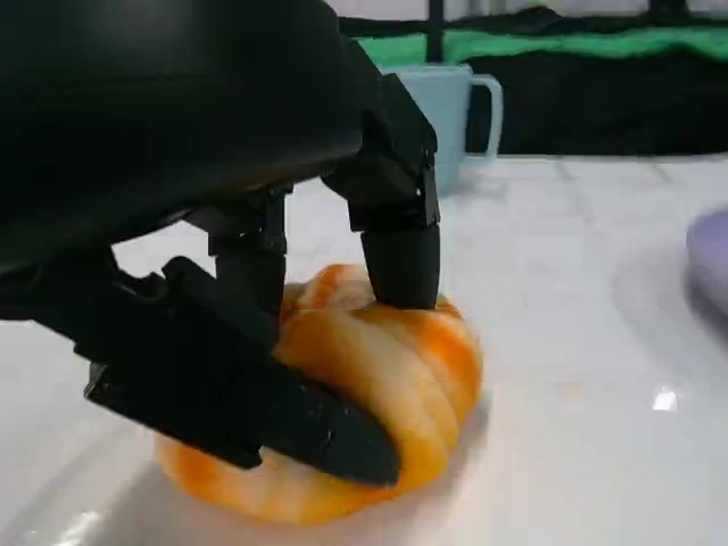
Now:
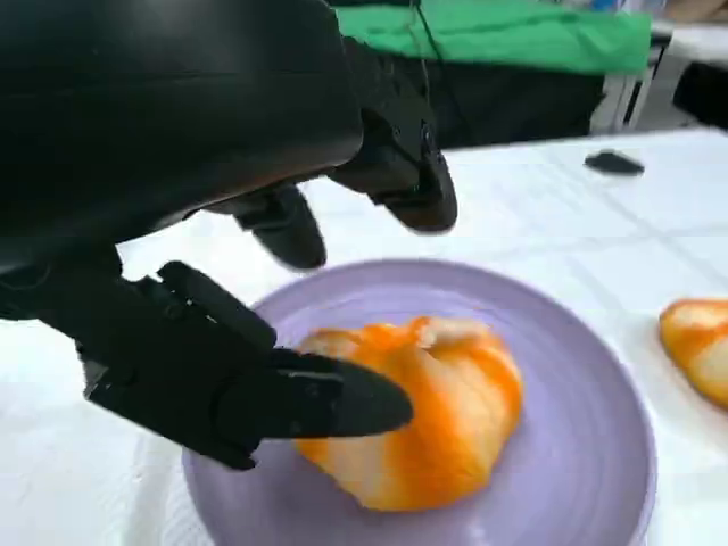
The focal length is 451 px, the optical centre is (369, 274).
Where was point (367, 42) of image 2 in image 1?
[687, 40]
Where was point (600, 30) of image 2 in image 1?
out of view
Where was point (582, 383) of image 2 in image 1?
out of view
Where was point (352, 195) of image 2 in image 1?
[695, 167]
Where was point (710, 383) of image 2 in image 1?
out of view
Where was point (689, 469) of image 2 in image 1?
out of view
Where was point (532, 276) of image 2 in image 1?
out of view
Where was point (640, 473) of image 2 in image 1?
out of view
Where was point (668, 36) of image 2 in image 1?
out of view
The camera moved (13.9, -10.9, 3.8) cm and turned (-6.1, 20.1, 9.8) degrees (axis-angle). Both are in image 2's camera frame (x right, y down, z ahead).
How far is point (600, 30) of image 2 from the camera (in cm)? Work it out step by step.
In image 1: out of view, so can't triangulate
Depth ≈ 61.7 cm
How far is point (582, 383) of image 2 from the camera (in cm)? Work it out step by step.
In image 1: out of view, so can't triangulate
Depth ≈ 22.0 cm
